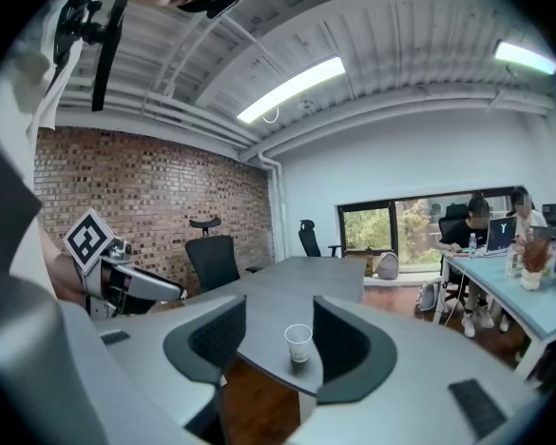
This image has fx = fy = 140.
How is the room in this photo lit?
It is brightly lit by long ceiling lights, with some daylight coming through the window.
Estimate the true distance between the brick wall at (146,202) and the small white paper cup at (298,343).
6.3 feet
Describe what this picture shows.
A wide fisheye view of an office-like room shows a gripper reaching towards a cup on a grey table, with black chairs, a brick wall and people at a desk on the right.
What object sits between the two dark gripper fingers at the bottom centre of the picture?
A small cup
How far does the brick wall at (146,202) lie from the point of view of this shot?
4.2 feet
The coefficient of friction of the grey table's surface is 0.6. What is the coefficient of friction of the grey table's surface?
The grey table's surface has a coefficient of friction of 0.6.
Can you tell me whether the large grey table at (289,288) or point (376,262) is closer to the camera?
The large grey table at (289,288)
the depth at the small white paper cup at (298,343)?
0.9 feet
